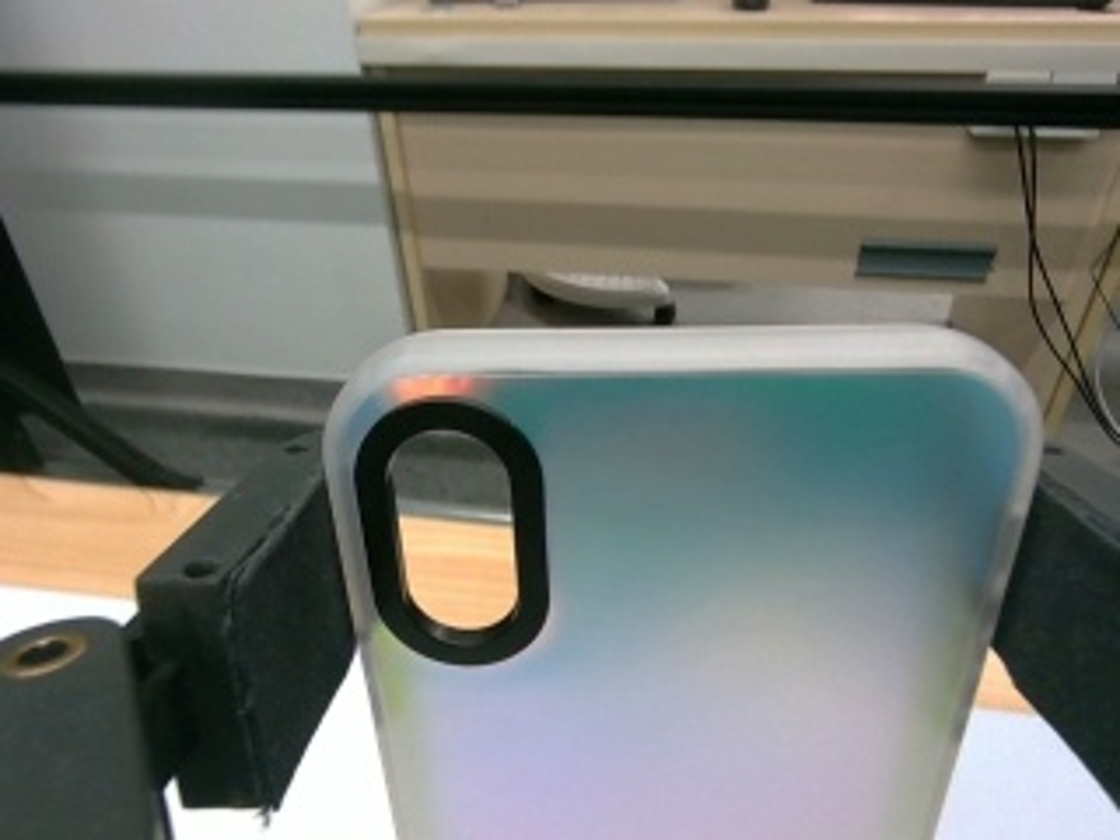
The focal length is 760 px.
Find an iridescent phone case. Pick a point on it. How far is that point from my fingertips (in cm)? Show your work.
Where the fingertips would meet: at (656, 463), depth: about 11.2 cm
Iridescent phone case: at (715, 691), depth: about 7.8 cm
Ahead = object depth - fingertip depth = 7.8 - 11.2 = -3.4 cm
Right of the fingertips: about 0.4 cm
Down from the fingertips: about 2.2 cm
Total distance = sqrt(ahead^2 + right^2 + down^2) = sqrt((-3.4)^2 + 0.4^2 + 2.2^2) = 4.1 cm
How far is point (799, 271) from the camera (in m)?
1.31
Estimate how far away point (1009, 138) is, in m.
1.12
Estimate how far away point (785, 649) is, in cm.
7.6
